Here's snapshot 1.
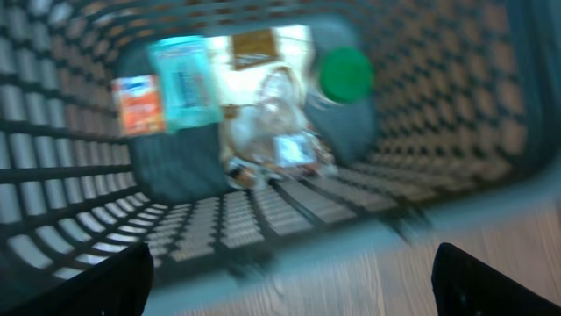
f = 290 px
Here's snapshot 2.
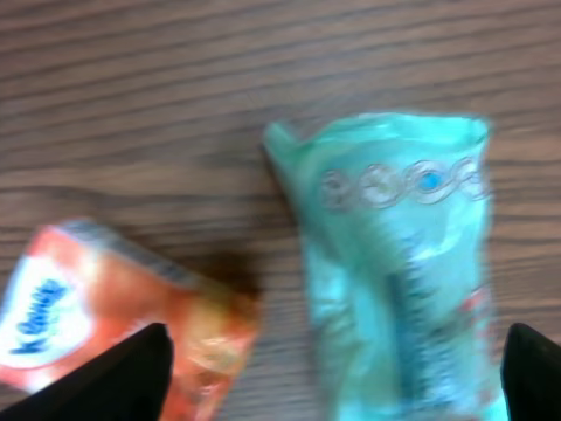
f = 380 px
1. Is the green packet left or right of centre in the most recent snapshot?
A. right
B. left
A
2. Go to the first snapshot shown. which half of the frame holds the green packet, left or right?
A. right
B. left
B
